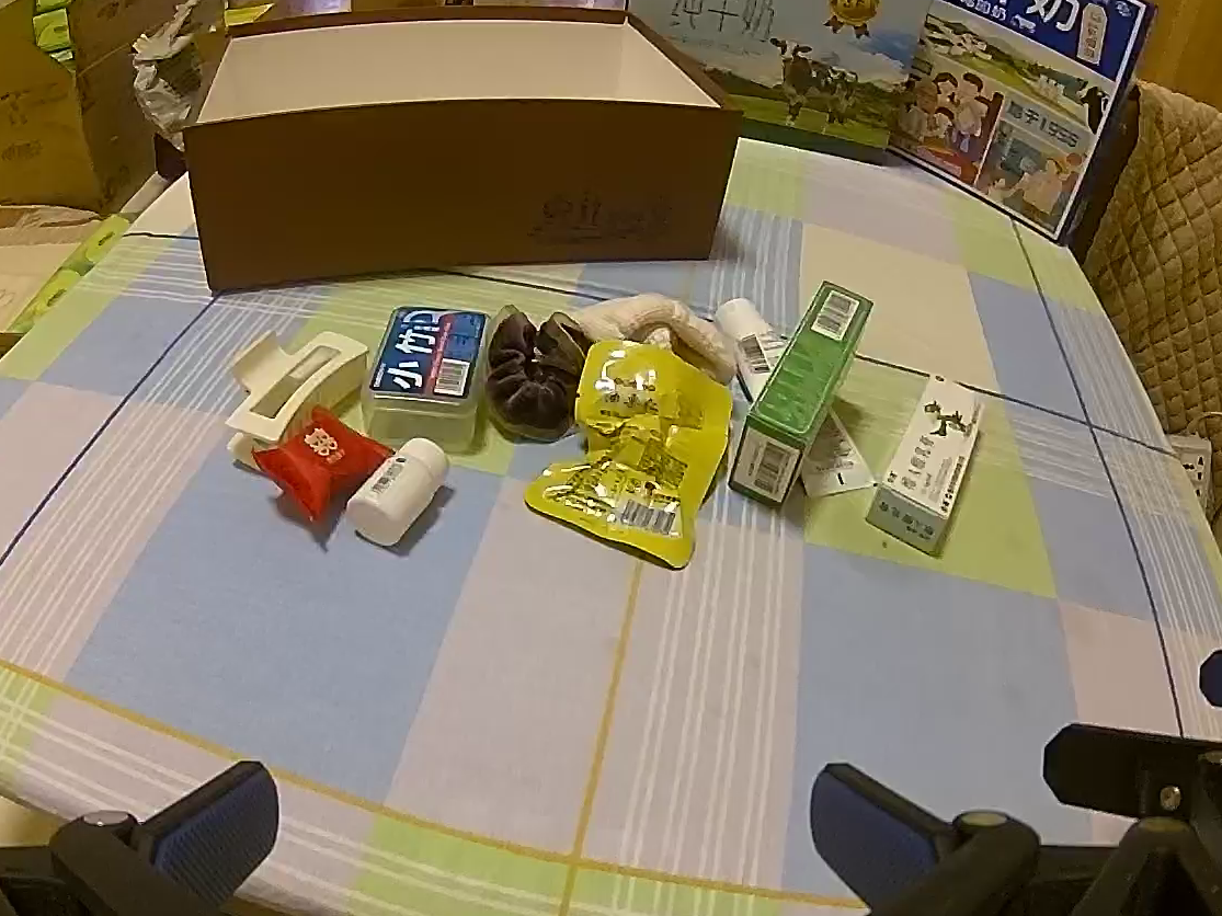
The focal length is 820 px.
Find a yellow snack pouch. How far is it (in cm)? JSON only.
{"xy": [654, 422], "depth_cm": 38.2}
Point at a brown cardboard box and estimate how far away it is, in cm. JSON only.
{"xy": [392, 140], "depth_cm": 41.9}
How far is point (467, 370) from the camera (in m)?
0.39
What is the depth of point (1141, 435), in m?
0.47
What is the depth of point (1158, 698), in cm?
33.2
